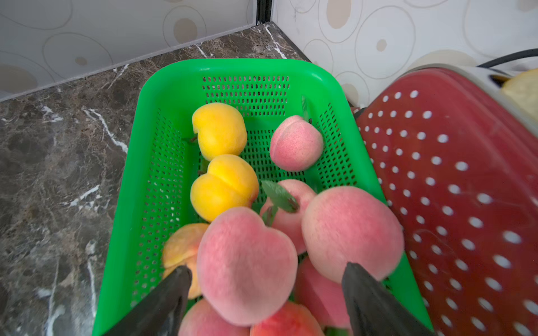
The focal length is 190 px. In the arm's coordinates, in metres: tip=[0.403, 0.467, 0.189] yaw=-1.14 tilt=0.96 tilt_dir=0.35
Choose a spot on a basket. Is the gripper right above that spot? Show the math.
Basket: pixel (232, 65)
Going straight down, the gripper lands at: (262, 274)
Error right in the picture: about -0.046 m
Error up in the picture: about 0.245 m
Picture right, in the arm's axes = (cos(yaw), sin(yaw)) = (cos(-1.14), sin(-1.14)) = (0.418, -0.909)
Picture up, in the arm's axes = (-sin(yaw), cos(yaw)) = (0.909, 0.418)
Move = error right * picture right + error up * picture up = -0.046 * (0.418, -0.909) + 0.245 * (0.909, 0.418) = (0.203, 0.144) m
Target = tip + move = (0.403, 0.467) + (0.203, 0.144) = (0.606, 0.611) m
Distance to move = sqrt(0.203^2 + 0.144^2) = 0.249 m
Lined up (within 0.02 m)? 0.249 >= 0.02, so no
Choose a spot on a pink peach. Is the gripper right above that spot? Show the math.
Pink peach: pixel (247, 261)
Going straight down, the gripper lands at: (262, 274)
Error right in the picture: about -0.010 m
Error up in the picture: about 0.007 m
Picture right, in the arm's axes = (cos(yaw), sin(yaw)) = (cos(-1.14), sin(-1.14)) = (0.418, -0.909)
Picture up, in the arm's axes = (-sin(yaw), cos(yaw)) = (0.909, 0.418)
Move = error right * picture right + error up * picture up = -0.010 * (0.418, -0.909) + 0.007 * (0.909, 0.418) = (0.002, 0.012) m
Target = tip + move = (0.403, 0.467) + (0.002, 0.012) = (0.405, 0.479) m
Distance to move = sqrt(0.002^2 + 0.012^2) = 0.012 m
Lined up (within 0.02 m)? 0.012 < 0.02, so yes
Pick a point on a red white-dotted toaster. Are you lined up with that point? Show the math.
Red white-dotted toaster: pixel (451, 188)
Going straight down, the gripper lands at: (262, 274)
Error right in the picture: about 0.144 m
Error up in the picture: about 0.056 m
Picture right, in the arm's axes = (cos(yaw), sin(yaw)) = (cos(-1.14), sin(-1.14)) = (0.418, -0.909)
Picture up, in the arm's axes = (-sin(yaw), cos(yaw)) = (0.909, 0.418)
Move = error right * picture right + error up * picture up = 0.144 * (0.418, -0.909) + 0.056 * (0.909, 0.418) = (0.111, -0.107) m
Target = tip + move = (0.403, 0.467) + (0.111, -0.107) = (0.514, 0.360) m
Distance to move = sqrt(0.111^2 + (-0.107)^2) = 0.154 m
Lined up (within 0.02 m)? 0.154 >= 0.02, so no
